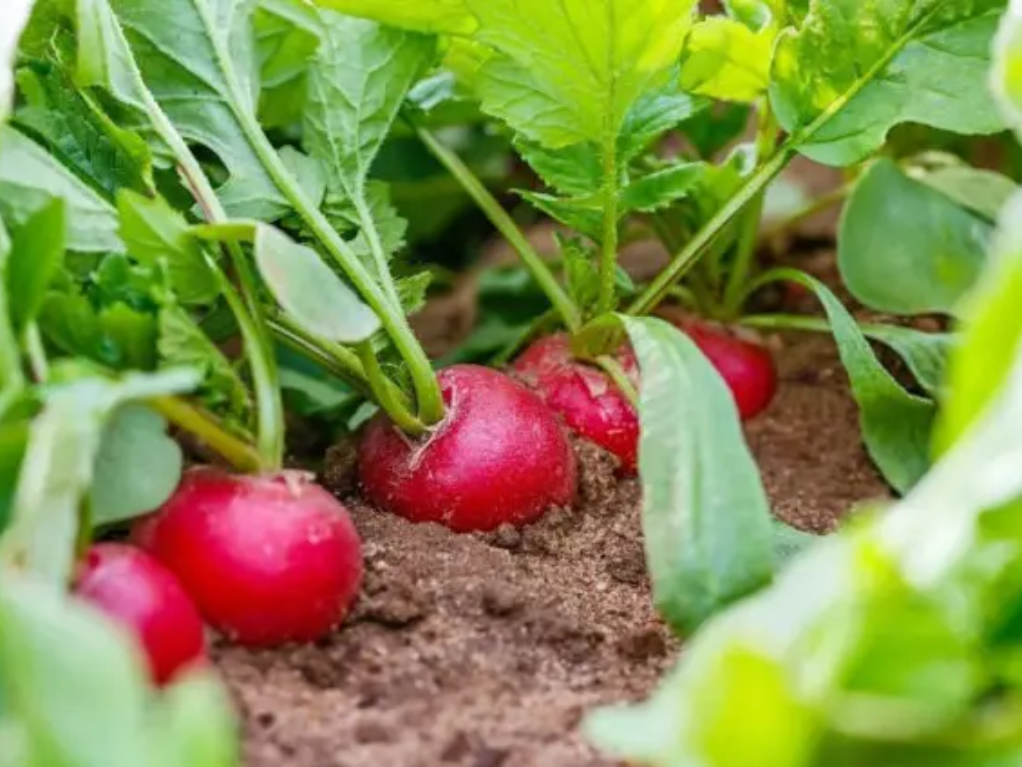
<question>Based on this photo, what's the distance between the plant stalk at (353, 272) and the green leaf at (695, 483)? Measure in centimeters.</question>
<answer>7.6 centimeters</answer>
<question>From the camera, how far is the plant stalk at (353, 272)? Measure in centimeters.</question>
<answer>38.6 centimeters</answer>
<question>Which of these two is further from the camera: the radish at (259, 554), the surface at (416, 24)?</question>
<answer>the surface at (416, 24)</answer>
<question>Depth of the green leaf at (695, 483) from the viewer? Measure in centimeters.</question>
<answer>33.7 centimeters</answer>
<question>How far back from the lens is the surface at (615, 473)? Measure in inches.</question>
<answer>16.3 inches</answer>
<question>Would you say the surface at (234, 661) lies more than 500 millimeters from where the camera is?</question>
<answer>no</answer>
